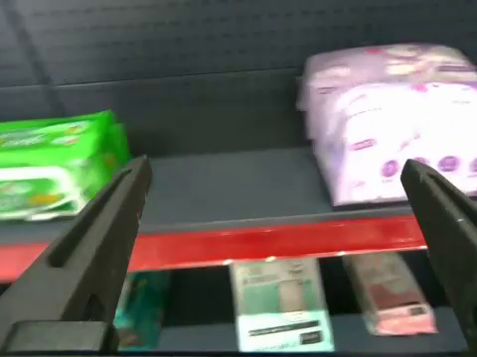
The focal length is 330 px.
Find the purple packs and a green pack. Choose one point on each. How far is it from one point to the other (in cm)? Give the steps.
Purple packs: pixel (424, 129), depth ≈ 31.1 cm
Green pack: pixel (31, 163), depth ≈ 30.7 cm
Gap across the image ≈ 37.6 cm
Depth gap = 31.1 − 30.7 = 0.4 cm
Straight-line distance = √(gap across the image² + depth gap²) = √(37.6² + 0.4²) = 37.6 cm
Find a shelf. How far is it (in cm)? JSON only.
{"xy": [225, 188], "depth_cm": 39.6}
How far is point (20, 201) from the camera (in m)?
0.335
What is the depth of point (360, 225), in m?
0.347
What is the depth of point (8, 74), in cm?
52.3
